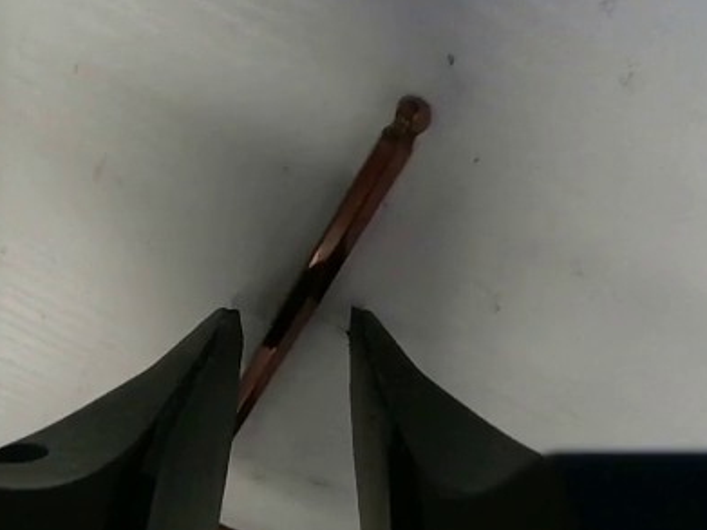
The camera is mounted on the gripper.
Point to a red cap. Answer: No red cap in this image
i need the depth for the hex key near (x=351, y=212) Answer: ~13.1 centimetres
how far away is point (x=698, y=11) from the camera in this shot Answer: ~10.6 centimetres
